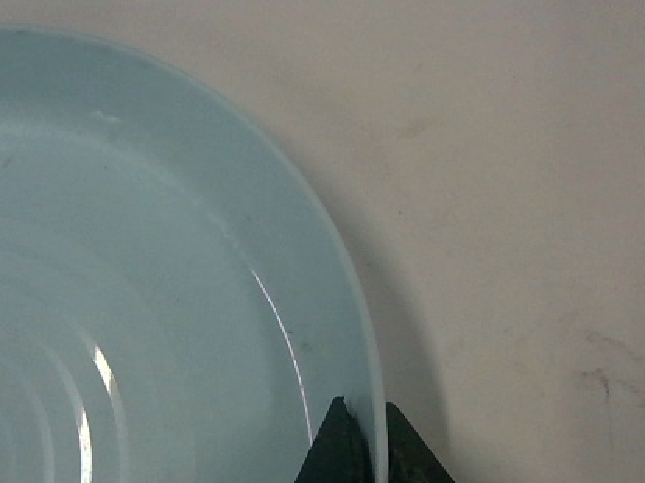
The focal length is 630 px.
[request] Out of the surface at (31, 374) and the surface at (251, 81), which one is the farther away?
[reply] the surface at (251, 81)
[request] Distance between the surface at (605, 479) and the surface at (407, 175) please
In cm, please. A rough figure will do. Don't use digits.
[reply] seven centimetres
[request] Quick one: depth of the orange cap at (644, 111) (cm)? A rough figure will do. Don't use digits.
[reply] not in view
